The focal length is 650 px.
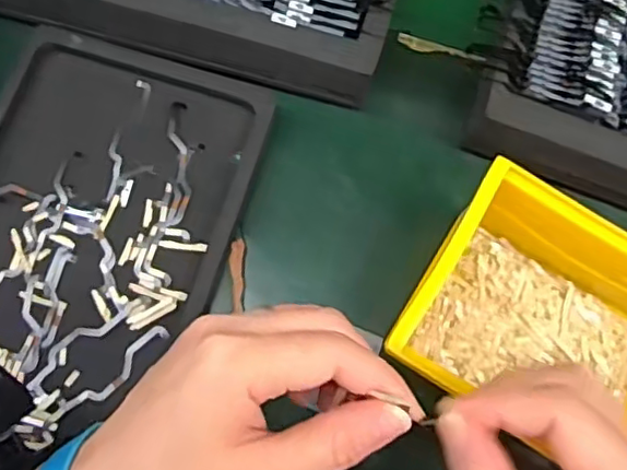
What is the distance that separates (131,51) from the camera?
386 mm

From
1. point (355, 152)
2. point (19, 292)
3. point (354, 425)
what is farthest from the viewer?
point (355, 152)

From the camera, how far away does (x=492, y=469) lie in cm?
22.9

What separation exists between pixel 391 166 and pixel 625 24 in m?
0.14

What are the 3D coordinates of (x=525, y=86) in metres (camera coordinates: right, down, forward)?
(0.111, -0.079, 0.353)

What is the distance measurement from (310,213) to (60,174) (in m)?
0.15

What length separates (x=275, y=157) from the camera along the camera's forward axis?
1.269 ft

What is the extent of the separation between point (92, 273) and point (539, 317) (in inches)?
9.56

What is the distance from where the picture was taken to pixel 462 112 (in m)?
0.40

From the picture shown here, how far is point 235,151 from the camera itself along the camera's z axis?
0.37 meters

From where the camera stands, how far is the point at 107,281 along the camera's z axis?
0.35m

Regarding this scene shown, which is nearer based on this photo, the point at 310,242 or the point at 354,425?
the point at 354,425

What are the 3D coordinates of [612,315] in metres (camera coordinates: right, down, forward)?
(0.159, 0.042, 0.376)

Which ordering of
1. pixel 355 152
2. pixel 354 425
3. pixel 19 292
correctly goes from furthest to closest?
pixel 355 152, pixel 19 292, pixel 354 425

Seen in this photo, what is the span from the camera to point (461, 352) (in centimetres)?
36.3

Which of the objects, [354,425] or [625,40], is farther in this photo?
[625,40]

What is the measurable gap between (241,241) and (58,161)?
0.12 meters

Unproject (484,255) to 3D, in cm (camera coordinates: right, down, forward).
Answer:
(9.4, 1.0, 37.7)

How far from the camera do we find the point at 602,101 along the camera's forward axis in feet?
1.13

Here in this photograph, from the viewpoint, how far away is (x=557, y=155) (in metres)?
0.36

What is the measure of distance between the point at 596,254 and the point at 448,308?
0.261 ft

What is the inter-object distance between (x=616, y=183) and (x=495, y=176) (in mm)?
82

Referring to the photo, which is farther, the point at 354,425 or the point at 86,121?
the point at 86,121
